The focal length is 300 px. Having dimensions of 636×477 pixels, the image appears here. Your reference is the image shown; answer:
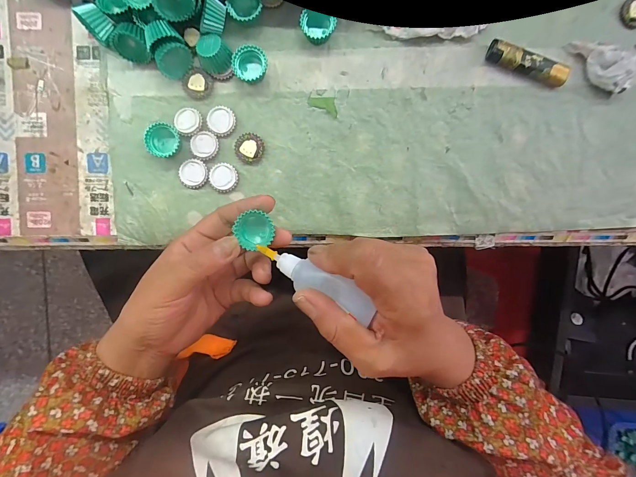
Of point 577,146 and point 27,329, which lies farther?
point 27,329

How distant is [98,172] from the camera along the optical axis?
29.5 centimetres

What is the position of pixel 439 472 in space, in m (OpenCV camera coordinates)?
(0.076, 0.147, 0.189)

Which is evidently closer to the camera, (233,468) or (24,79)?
(233,468)

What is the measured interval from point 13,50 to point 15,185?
0.128 m

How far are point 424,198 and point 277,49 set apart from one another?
20.7 cm

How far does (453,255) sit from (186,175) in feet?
1.451

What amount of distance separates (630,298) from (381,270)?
0.691 m

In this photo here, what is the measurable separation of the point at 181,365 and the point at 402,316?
30.1cm

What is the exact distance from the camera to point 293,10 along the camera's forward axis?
0.288 metres

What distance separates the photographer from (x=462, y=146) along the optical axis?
300 mm

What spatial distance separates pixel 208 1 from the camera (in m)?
0.262

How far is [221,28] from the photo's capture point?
0.898ft

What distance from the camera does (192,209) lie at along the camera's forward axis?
0.298 metres

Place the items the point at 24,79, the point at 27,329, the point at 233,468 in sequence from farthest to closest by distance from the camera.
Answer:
the point at 27,329 > the point at 24,79 > the point at 233,468

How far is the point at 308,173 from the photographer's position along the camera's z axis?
0.300 metres

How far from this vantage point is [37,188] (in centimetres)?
29.4

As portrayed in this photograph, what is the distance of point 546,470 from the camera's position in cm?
23.9

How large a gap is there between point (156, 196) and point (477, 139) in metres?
0.324

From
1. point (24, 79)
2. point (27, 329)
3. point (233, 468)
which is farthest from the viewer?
point (27, 329)

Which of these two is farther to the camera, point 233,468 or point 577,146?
point 577,146

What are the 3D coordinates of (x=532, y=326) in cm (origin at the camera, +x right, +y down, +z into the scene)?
(40.1, 16.5, 55.9)

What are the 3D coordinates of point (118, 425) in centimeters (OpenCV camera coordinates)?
(-15.8, 14.8, 23.8)
